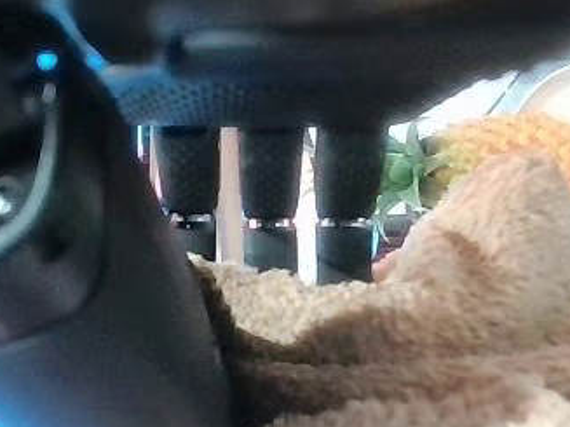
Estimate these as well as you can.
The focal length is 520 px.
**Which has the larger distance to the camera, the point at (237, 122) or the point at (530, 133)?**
The point at (530, 133) is more distant.

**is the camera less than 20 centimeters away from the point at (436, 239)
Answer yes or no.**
yes

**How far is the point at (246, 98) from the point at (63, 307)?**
Roughly 4.2 centimeters.

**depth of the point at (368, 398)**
Roughly 7.3 centimeters from the viewpoint.

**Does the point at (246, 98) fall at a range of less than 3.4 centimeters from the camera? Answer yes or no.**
no

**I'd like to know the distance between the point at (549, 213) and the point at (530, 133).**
35.6 centimeters

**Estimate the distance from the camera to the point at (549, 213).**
It's 9.1 centimeters away.

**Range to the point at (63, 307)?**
Somewhere near 4.5 centimeters.

